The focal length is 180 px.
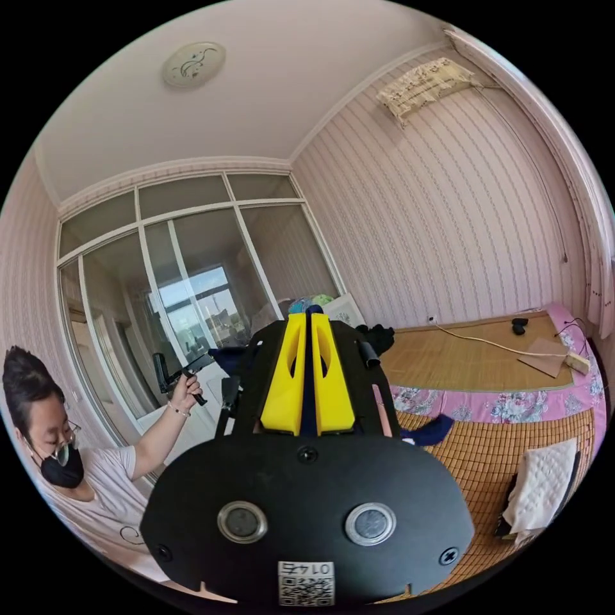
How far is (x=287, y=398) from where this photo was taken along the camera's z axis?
0.066 metres

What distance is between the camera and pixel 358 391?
67 mm

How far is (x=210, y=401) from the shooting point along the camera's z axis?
1.164 m

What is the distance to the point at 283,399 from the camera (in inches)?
2.57

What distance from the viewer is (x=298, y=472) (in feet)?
0.125

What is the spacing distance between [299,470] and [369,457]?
0.021 m

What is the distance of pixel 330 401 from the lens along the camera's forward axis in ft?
0.211

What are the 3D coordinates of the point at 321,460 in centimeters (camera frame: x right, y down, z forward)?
(0.4, 4.3, 4.1)

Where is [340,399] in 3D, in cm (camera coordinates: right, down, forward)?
(1.4, 3.4, 6.5)

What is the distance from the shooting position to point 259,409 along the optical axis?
0.200ft

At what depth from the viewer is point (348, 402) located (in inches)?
2.49

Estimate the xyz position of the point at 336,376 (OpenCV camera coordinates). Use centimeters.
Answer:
(1.3, 2.8, 7.4)

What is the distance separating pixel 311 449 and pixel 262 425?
0.072 ft

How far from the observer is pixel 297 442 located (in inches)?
1.81

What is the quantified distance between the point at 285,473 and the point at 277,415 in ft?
0.076
